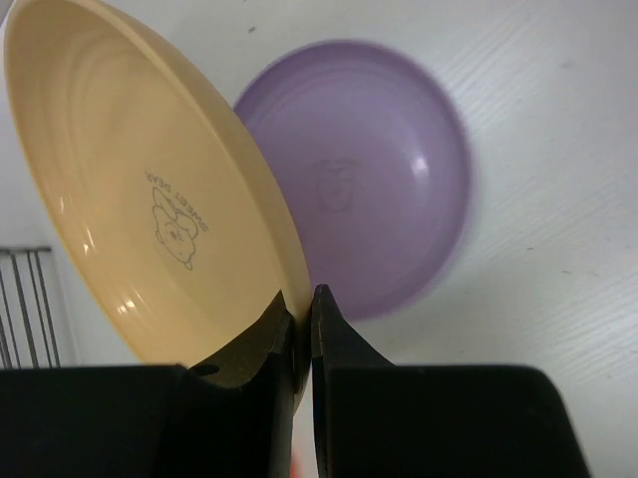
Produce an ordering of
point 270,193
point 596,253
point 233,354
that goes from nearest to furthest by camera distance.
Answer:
point 233,354 < point 270,193 < point 596,253

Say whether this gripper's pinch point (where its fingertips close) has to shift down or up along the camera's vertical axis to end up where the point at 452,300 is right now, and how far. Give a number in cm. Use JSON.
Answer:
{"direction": "down", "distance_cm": 2.4}

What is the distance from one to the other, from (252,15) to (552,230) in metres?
0.278

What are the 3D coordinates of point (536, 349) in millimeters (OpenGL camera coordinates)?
(151, -75, -273)

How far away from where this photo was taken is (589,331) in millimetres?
259

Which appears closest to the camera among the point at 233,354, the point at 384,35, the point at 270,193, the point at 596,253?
the point at 233,354

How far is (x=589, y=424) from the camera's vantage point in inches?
10.54

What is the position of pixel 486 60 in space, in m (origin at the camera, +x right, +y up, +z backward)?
(0.110, 0.121, -0.259)

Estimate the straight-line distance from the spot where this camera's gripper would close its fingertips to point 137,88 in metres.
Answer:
0.103

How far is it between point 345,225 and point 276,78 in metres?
0.120

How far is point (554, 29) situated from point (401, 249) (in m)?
0.169

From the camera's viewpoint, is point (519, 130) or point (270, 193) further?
point (519, 130)

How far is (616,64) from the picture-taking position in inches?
9.19

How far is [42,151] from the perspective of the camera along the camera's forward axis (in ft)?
0.660

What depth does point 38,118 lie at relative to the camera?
188 millimetres

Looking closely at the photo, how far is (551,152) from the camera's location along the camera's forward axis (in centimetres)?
25.2

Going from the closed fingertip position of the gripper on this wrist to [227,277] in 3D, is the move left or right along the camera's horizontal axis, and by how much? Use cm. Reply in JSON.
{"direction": "left", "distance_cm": 3.5}

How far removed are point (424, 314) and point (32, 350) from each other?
469 mm

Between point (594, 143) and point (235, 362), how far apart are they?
10.40 inches

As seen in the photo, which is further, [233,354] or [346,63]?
[346,63]

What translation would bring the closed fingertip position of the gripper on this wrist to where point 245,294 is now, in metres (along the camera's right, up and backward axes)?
(-0.027, -0.003, -0.019)

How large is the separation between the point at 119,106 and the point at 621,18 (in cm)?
28.0

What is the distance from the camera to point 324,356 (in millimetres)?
81

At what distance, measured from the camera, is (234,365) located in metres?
0.075

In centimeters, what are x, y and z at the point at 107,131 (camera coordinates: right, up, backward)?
(-9.8, 5.0, -17.9)

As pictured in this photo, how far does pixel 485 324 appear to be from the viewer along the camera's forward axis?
11.13 inches
